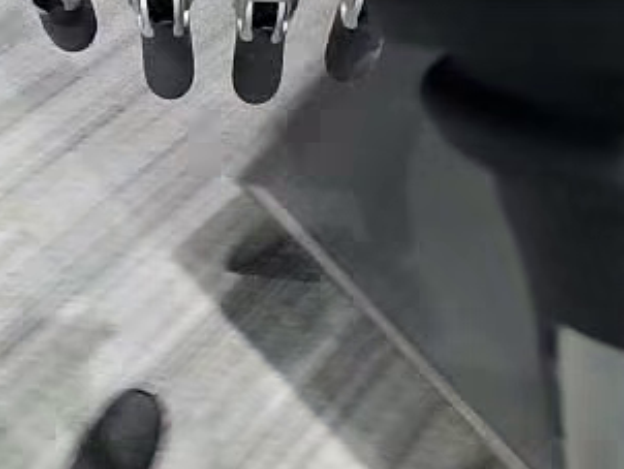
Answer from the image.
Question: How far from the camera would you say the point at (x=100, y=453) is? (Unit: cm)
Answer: 54

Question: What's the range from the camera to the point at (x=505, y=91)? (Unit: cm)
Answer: 6

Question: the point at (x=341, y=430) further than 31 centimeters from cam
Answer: Yes.

